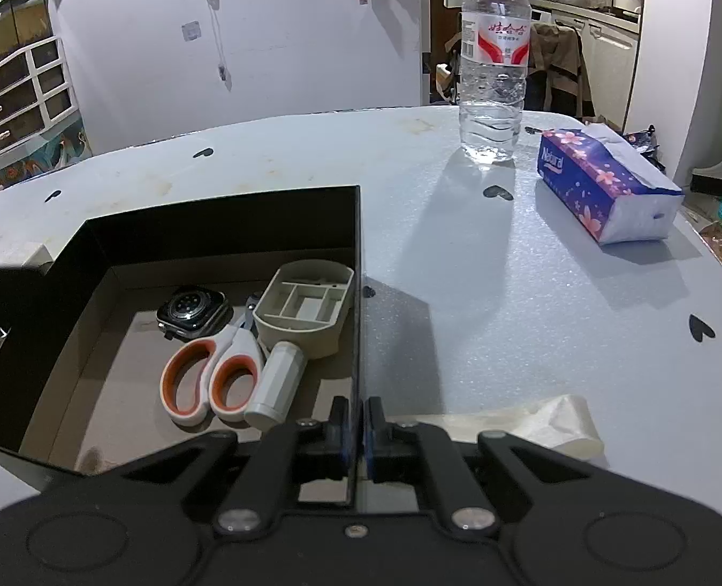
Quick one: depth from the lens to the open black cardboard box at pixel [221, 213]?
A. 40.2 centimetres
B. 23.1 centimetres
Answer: B
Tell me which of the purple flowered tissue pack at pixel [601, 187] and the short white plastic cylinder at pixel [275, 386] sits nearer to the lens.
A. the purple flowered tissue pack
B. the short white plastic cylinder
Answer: B
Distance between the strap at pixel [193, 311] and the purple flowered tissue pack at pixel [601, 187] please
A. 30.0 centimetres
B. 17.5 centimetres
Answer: A
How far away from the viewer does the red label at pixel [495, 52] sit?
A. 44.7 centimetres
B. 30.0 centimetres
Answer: B
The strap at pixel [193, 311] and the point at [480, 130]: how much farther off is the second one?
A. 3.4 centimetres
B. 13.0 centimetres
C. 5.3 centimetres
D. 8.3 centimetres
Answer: B
